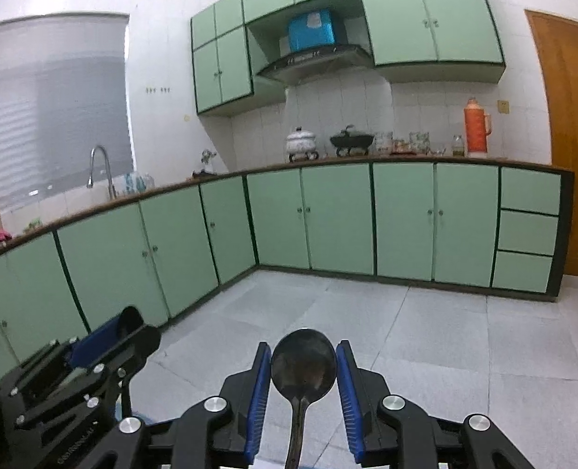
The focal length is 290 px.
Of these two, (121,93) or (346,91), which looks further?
(346,91)

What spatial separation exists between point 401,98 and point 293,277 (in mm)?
1542

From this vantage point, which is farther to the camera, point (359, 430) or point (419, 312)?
point (419, 312)

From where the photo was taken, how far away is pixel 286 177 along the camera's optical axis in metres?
1.892

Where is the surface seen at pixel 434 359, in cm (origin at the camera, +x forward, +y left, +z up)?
(98.2, -59.6, -49.3)

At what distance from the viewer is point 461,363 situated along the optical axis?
36.00 inches

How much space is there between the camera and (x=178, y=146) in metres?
2.170

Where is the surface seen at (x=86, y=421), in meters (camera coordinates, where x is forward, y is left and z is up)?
(0.073, 0.082, -0.069)

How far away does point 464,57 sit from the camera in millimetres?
1156

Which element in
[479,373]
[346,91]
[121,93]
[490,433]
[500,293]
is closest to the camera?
[490,433]

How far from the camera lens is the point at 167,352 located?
1.283 metres

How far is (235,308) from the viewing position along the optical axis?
1.667 meters

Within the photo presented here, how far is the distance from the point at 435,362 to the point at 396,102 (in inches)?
68.75

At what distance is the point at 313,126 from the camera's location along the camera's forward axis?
7.387ft

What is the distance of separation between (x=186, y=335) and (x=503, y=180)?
1.883 meters

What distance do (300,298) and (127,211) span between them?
1.101m

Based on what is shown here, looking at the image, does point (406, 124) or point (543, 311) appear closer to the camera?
point (543, 311)

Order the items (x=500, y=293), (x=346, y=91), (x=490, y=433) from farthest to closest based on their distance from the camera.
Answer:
(x=346, y=91) > (x=500, y=293) > (x=490, y=433)

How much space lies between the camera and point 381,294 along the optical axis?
159.4 cm

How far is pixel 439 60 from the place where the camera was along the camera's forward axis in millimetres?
1249

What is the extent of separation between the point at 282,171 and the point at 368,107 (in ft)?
2.745

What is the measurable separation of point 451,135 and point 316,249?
1.266 m

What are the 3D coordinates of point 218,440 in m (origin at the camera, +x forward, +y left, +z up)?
(0.058, 0.019, -0.052)
